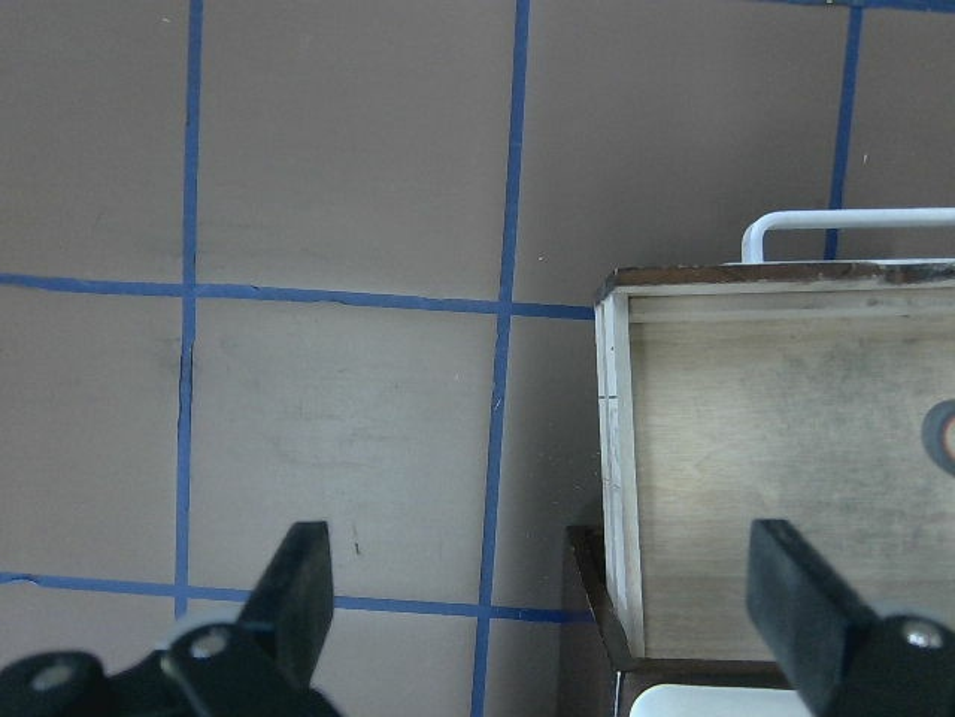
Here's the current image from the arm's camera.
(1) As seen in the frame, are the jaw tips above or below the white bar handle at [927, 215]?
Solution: Below.
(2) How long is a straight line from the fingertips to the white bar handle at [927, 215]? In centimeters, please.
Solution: Approximately 35.1 cm.
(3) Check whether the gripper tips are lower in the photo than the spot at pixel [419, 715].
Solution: No.
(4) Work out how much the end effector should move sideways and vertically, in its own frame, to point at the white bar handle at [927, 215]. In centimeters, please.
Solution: Right 22.9 cm, up 6.8 cm.
